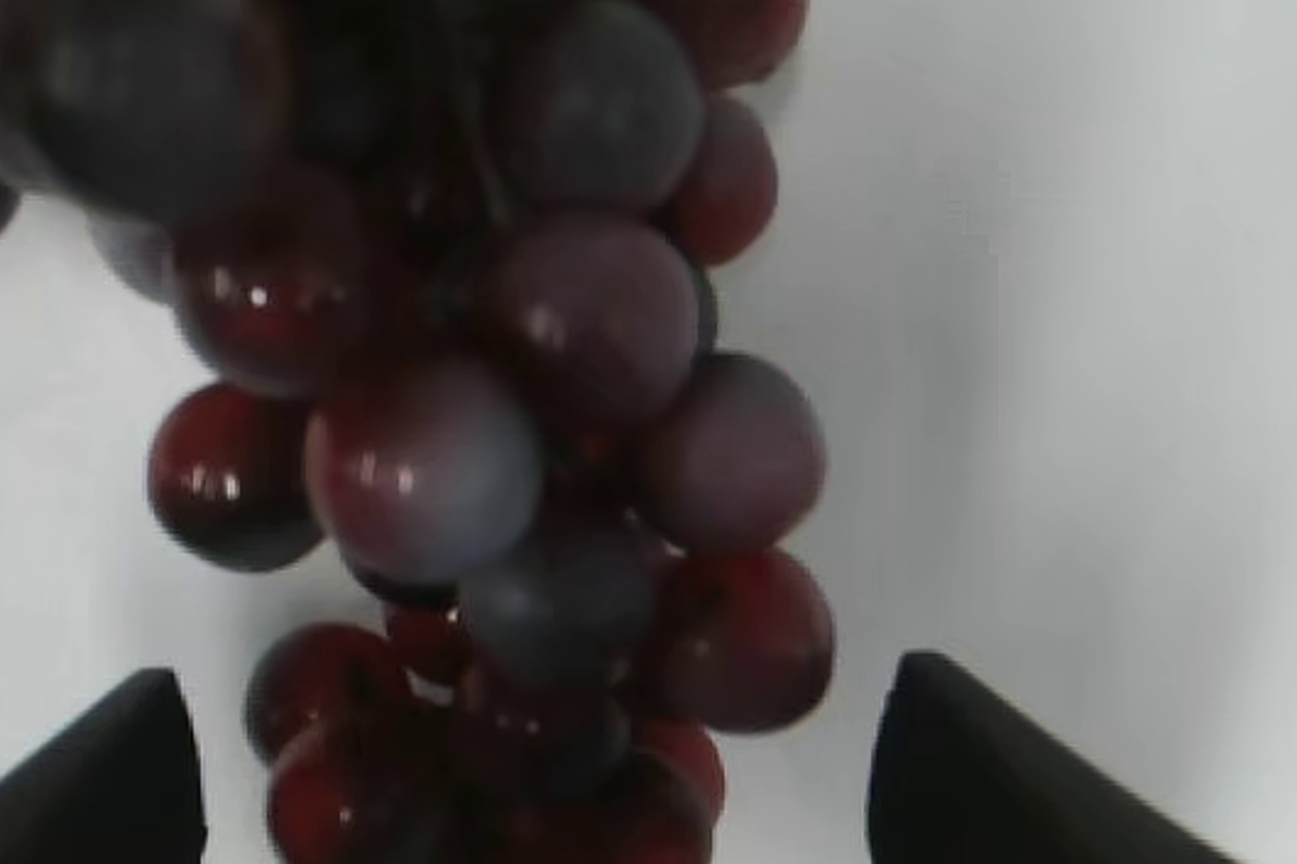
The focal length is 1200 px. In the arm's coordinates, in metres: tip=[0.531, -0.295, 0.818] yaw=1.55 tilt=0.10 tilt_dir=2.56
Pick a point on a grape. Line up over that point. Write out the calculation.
Grape: at (598, 111)
Spot straight below the gripper: (546, 765)
Offset right in the picture ≈ 0.004 m
Offset up in the picture ≈ 0.062 m
Picture right, in the arm's axes = (cos(yaw), sin(yaw)) = (cos(1.55), sin(1.55)) = (0.021, 1.000)
Picture up, in the arm's axes = (-sin(yaw), cos(yaw)) = (-1.000, 0.021)
Move = offset right × picture right + offset up × picture up = 0.004 × (0.021, 1.000) + 0.062 × (-1.000, 0.021) = (-0.062, 0.005) m
New position = tip + move = (0.531, -0.295) + (-0.062, 0.005) = (0.469, -0.290) m
Length of the move = √((-0.062)² + 0.005²) = 0.062 m
Already lined up (within 0.02 m)? 0.062 ≥ 0.02, so no
